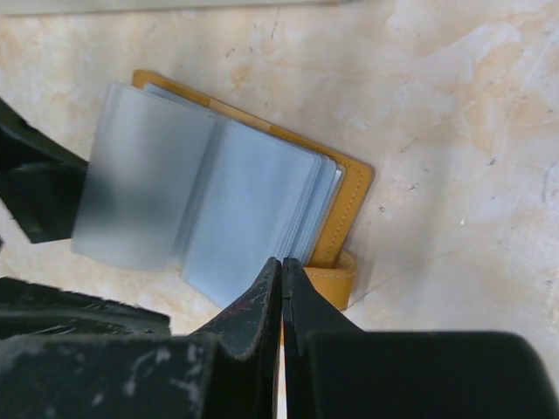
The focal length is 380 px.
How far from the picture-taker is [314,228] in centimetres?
18.1

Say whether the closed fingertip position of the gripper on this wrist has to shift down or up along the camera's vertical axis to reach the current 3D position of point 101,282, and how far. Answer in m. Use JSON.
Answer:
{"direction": "down", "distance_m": 0.031}

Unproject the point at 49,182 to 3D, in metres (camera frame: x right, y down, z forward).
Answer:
(-0.112, -0.013, 0.188)

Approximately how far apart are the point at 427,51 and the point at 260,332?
0.473 ft

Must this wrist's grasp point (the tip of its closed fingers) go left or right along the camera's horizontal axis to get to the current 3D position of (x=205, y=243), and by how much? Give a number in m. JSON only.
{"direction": "left", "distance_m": 0.042}

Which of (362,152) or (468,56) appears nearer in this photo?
(468,56)

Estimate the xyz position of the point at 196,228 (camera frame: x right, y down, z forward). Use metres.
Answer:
(-0.045, 0.010, 0.211)

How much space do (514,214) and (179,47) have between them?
0.649 feet

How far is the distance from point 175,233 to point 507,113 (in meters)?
0.172

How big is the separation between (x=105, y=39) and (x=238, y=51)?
0.106 metres

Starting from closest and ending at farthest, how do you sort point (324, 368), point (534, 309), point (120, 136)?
point (324, 368)
point (534, 309)
point (120, 136)

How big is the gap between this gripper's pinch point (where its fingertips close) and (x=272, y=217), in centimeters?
4.1

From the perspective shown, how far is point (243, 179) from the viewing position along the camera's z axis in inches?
7.60

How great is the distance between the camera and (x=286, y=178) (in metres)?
0.180

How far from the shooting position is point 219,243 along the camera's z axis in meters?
0.203

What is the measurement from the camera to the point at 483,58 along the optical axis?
15.2 cm

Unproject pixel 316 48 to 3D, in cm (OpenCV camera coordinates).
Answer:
(1.8, -7.9, 18.5)

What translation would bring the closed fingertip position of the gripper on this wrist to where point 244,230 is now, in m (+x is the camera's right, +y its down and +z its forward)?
(-0.020, -0.011, 0.045)

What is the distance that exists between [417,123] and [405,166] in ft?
0.064

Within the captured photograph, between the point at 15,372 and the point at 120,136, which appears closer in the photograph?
the point at 15,372

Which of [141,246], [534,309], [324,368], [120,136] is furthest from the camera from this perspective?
[141,246]

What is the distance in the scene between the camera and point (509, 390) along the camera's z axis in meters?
0.030

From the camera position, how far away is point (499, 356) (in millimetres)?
32

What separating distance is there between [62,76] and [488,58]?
273 millimetres

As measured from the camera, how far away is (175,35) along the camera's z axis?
225mm

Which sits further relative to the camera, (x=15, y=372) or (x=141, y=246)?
(x=141, y=246)

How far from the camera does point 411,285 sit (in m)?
0.173
